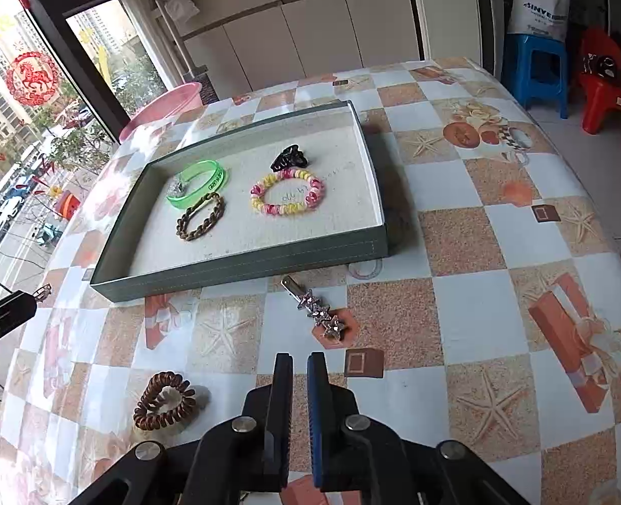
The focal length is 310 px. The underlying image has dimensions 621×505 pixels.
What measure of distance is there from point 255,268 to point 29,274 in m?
1.269

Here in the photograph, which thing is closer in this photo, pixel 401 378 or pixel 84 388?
pixel 401 378

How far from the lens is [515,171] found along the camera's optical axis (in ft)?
0.825

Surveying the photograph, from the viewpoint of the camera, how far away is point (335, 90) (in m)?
0.441

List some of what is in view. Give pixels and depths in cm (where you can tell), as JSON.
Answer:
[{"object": "red stool", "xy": [609, 91]}, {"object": "star hair clip", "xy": [317, 311], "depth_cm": 21.6}, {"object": "brown coil hair tie", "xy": [164, 401]}, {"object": "blue stool", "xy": [538, 69]}]

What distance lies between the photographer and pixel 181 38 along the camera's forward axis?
3.820 ft

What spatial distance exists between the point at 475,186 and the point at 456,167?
31mm

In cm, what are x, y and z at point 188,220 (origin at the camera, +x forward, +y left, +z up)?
(32.4, 13.4, 3.8)

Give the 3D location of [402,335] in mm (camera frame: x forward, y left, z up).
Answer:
(195, -61, -54)

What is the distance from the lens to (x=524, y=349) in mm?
162

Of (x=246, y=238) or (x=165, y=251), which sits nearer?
(x=246, y=238)

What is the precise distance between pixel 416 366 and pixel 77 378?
324 mm

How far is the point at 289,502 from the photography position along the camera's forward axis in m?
0.143

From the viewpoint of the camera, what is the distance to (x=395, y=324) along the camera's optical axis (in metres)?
0.201

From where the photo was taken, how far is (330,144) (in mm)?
343

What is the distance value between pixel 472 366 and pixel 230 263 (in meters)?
0.189

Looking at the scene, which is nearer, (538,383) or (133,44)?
(538,383)

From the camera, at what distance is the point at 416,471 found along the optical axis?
0.057 m
